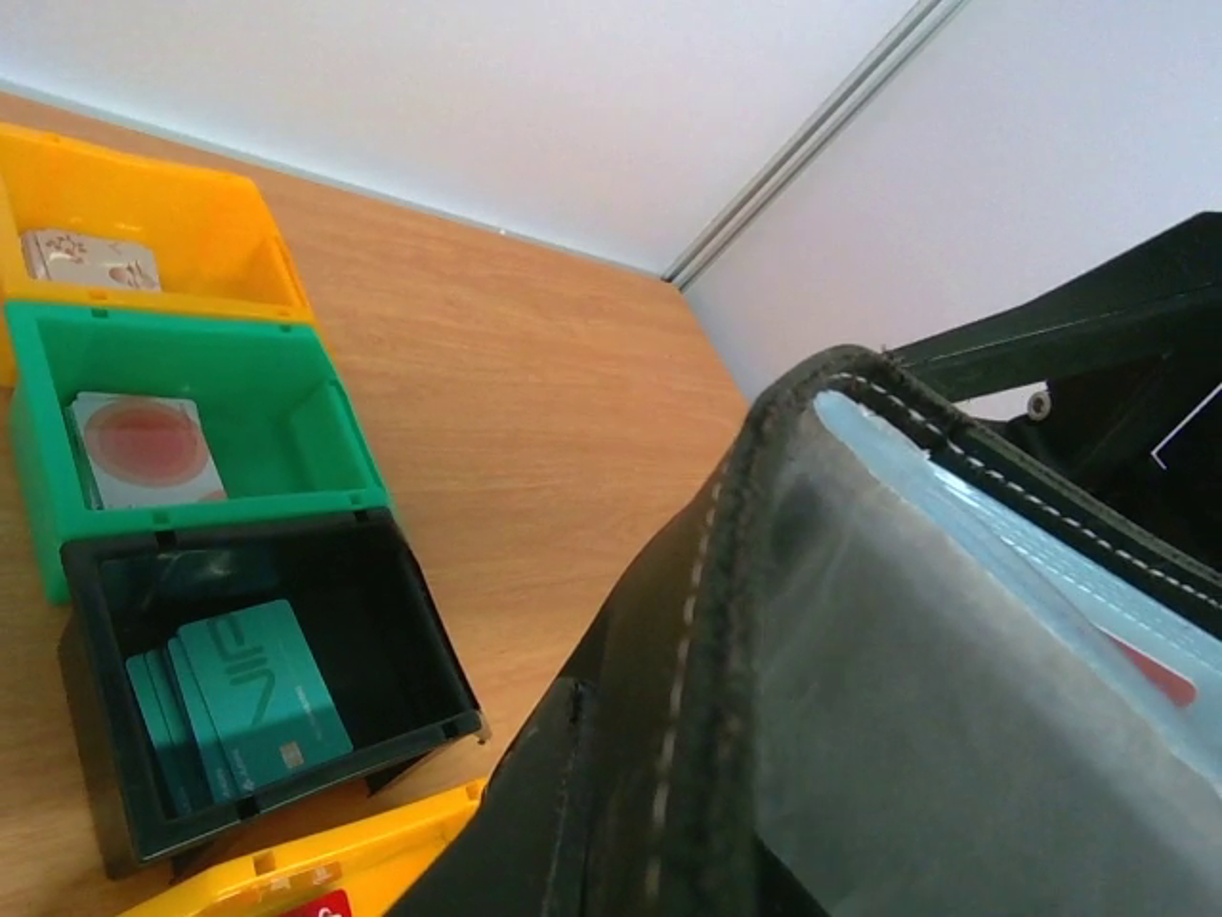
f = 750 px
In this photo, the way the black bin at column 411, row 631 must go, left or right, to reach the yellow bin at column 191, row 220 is left.
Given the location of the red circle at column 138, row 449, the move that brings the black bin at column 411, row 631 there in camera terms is 0.122m to the left, 0.097m up and 0.043m back.
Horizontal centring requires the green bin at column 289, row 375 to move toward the right.
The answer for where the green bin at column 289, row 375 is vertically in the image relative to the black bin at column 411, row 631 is up.
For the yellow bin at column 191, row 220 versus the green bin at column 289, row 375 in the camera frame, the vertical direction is up.
